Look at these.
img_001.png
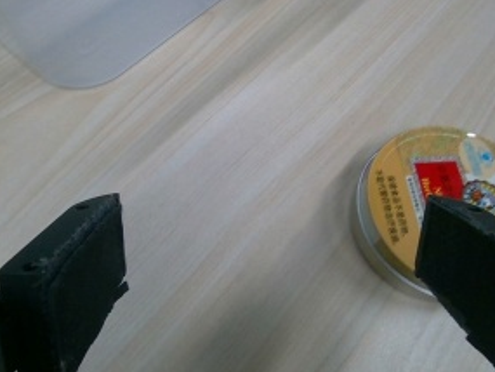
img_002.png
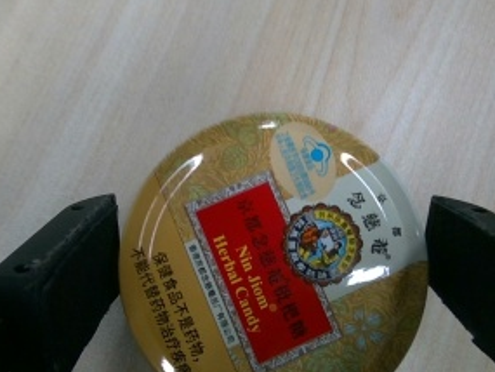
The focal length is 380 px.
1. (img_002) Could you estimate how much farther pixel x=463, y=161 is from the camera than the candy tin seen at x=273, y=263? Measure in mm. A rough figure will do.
34mm
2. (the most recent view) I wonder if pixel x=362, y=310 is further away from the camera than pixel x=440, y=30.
No
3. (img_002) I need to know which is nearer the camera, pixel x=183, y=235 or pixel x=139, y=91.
Pixel x=183, y=235
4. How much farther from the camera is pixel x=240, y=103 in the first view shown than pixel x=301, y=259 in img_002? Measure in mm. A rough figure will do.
104mm
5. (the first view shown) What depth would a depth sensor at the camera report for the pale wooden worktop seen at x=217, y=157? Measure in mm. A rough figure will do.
176mm
